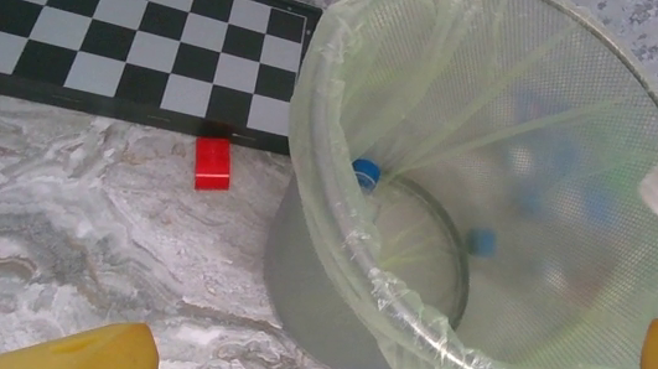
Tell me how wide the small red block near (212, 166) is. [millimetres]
31 millimetres wide.
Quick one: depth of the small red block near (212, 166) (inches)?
I'd estimate 18.4 inches.
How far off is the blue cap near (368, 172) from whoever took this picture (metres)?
I'd say 0.503 metres.
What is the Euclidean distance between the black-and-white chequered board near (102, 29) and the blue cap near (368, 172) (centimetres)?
It's about 29.0 centimetres.
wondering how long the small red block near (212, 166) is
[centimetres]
Looks like 5.0 centimetres.
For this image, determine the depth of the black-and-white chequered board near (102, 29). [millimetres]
About 457 millimetres.
